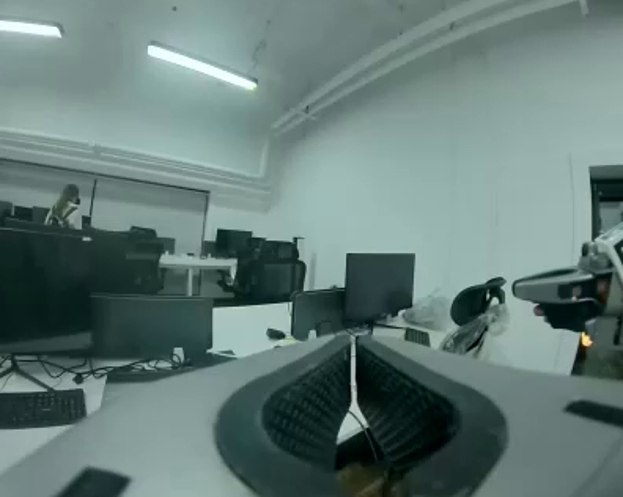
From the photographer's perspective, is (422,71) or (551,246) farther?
(422,71)

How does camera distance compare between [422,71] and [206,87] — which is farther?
[206,87]

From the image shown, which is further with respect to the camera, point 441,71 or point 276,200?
point 276,200

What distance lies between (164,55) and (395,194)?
263.1 centimetres

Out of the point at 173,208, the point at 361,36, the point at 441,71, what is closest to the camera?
the point at 441,71

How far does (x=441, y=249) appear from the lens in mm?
1592

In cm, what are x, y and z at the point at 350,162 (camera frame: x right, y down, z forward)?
(41.2, -94.4, 246.7)

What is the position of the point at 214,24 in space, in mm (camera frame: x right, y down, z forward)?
(-1180, -2394, 1896)

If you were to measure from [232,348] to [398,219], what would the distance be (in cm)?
157.3

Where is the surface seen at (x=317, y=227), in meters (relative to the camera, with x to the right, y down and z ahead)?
(0.066, -0.263, 2.953)

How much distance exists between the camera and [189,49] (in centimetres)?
227.5

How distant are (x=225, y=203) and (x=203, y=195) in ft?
1.303

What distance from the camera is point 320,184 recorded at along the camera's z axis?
2932 millimetres

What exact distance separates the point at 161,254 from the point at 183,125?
6.604 ft

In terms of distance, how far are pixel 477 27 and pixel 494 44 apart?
26.1 centimetres

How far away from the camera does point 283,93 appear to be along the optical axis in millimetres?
3147

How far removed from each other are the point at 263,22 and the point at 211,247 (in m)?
3.212

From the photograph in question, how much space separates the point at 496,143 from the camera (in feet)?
3.939

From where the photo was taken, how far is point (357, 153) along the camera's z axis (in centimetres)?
236.3

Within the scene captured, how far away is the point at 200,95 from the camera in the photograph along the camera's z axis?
3.264m

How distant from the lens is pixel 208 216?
3.826 metres

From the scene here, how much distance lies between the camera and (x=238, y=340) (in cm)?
116.5

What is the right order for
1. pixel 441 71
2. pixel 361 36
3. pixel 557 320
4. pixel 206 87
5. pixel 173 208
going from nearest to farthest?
pixel 557 320, pixel 441 71, pixel 361 36, pixel 206 87, pixel 173 208
